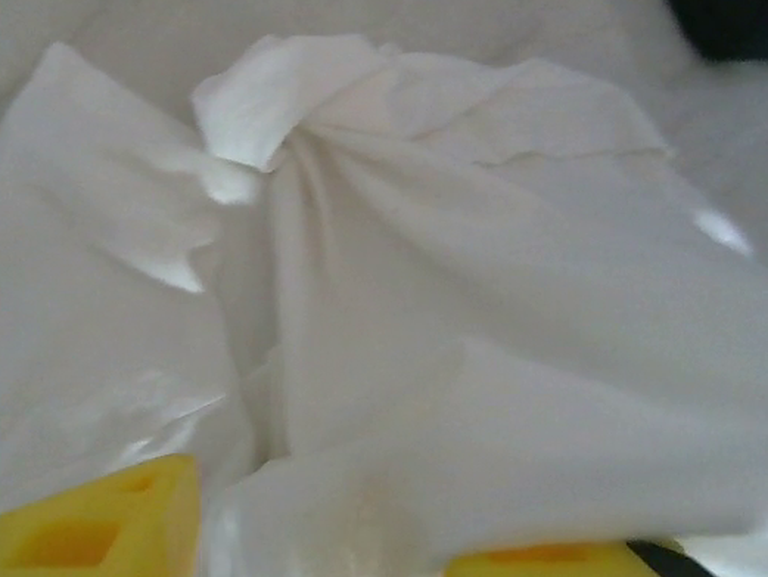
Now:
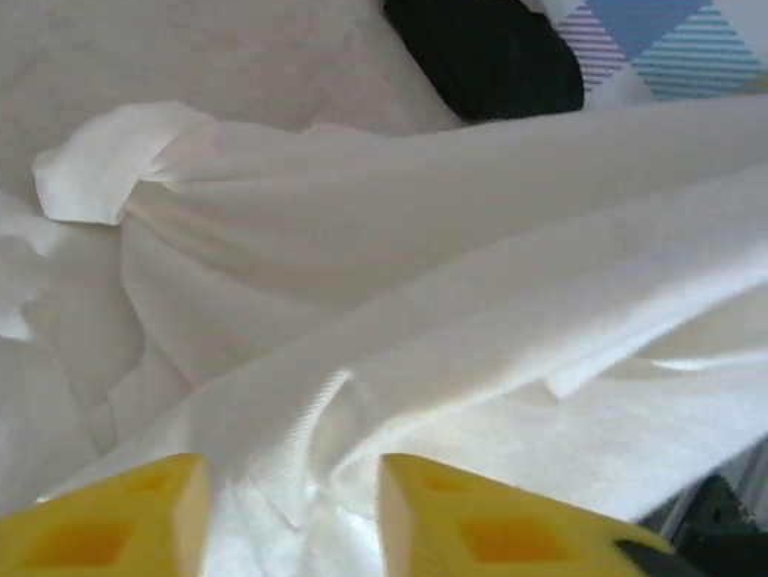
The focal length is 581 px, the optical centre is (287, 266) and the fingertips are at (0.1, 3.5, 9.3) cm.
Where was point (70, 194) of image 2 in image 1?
[225, 131]
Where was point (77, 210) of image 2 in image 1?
[232, 150]
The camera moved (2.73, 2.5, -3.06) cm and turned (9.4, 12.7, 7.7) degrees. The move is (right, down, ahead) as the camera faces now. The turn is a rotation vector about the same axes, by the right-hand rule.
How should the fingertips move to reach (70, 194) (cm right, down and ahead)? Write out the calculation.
Same point in image 1: (225, 131)
Lens distortion: small
Without the rotation = (225, 131) rotated by (-9.4, -12.7, -7.7) degrees = (81, 243)
Shift in y = 243 - 194 = 49 px
Pixels from centre = 243 - 266 = -23 px
Depth = (focal length × move down - pixels from centre × move ahead) / shift = (581 × 2.5 - (-23) × (-3.06)) / 49 = (1452.5 - 70.38) / 49 = 1382.12 / 49 = 28.2 cm
Right of the camera = (x - centre x) × depth / focal length = (70 - 287) × 28.2 / 581 = -10.5 cm
Down from the camera = (y - centre y) × depth / focal length = (194 - 266) × 28.2 / 581 = -3.5 cm
Offset = (right, down, depth) - fingertips = (-10.5, -3.5, 28.2) - (0.1, 3.5, 9.3) = (-10.6, -7.0, 18.9) cm
Would the fingertips close on that exact spot? no
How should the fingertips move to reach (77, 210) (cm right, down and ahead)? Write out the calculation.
Same point in image 1: (232, 150)
Lens distortion: small
Without the rotation = (232, 150) rotated by (-9.4, -12.7, -7.7) degrees = (90, 261)
Shift in y = 261 - 210 = 51 px
Pixels from centre = 261 - 266 = -5 px
Depth = (focal length × move down - pixels from centre × move ahead) / shift = (581 × 2.5 - (-5) × (-3.06)) / 51 = (1452.5 - 15.3) / 51 = 1437.2 / 51 = 28.2 cm
Right of the camera = (x - centre x) × depth / focal length = (77 - 287) × 28.2 / 581 = -10.2 cm
Down from the camera = (y - centre y) × depth / focal length = (210 - 266) × 28.2 / 581 = -2.7 cm
Offset = (right, down, depth) - fingertips = (-10.2, -2.7, 28.2) - (0.1, 3.5, 9.3) = (-10.3, -6.2, 18.9) cm
Would the fingertips close on that exact spot? no
